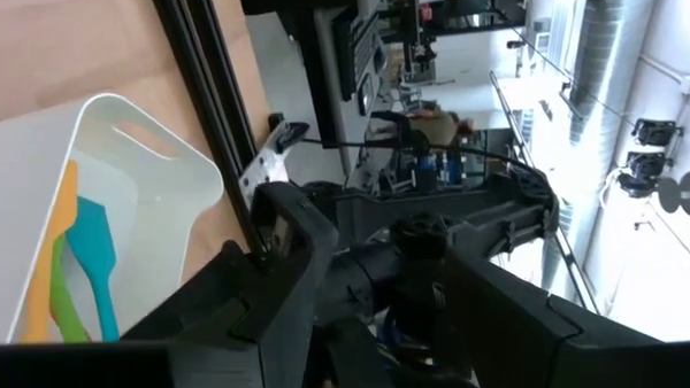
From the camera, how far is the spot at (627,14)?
318 cm
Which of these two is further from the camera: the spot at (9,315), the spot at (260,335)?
The spot at (9,315)
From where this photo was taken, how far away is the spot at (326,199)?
46 cm
